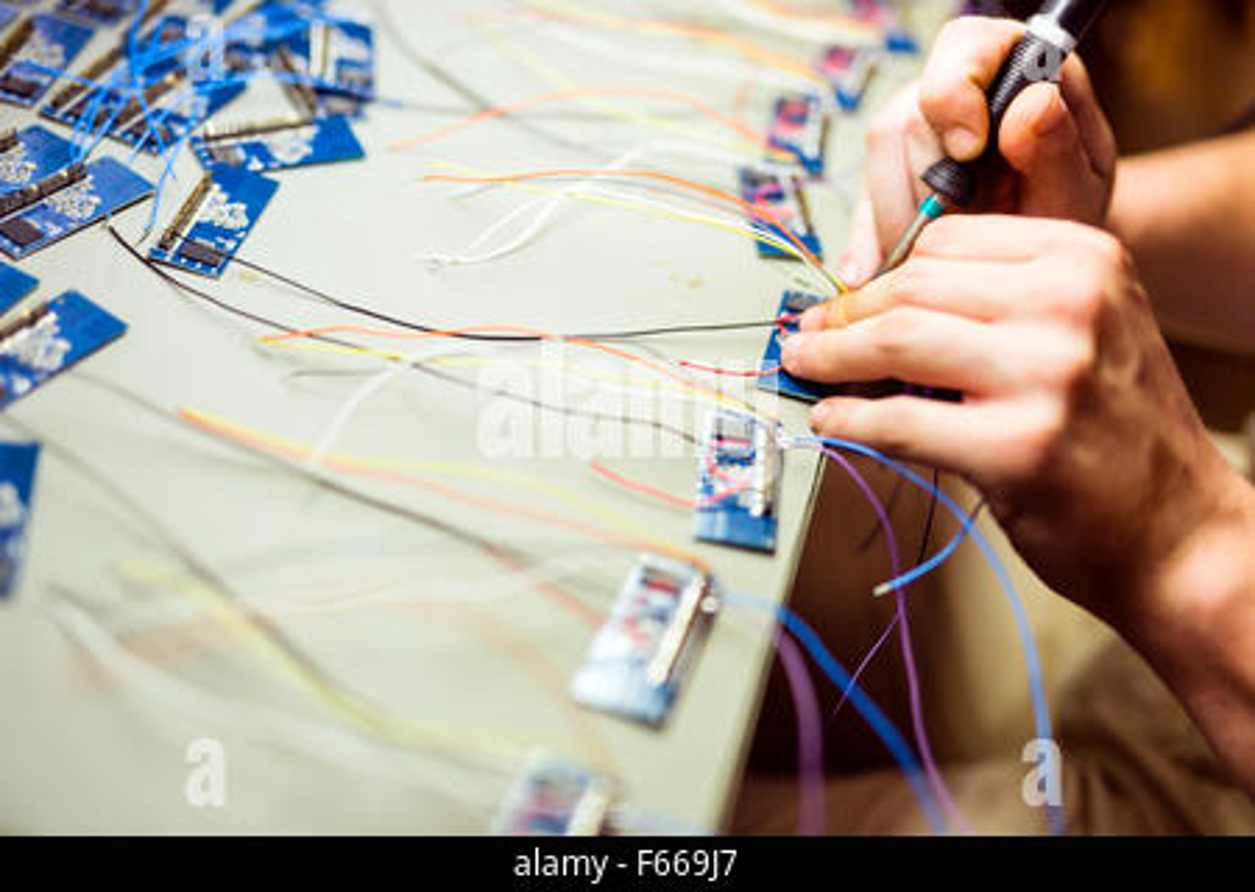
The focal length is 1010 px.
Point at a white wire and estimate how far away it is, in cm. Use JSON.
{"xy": [361, 600], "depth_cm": 21.7}
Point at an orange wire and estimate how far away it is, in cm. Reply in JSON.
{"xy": [419, 483], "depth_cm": 23.3}
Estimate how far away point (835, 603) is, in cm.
37.3
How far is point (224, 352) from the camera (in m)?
0.250
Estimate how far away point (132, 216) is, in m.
0.273
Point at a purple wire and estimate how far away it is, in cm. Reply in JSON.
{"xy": [904, 648], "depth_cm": 28.2}
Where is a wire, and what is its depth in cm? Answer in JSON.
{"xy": [402, 321], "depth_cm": 26.1}
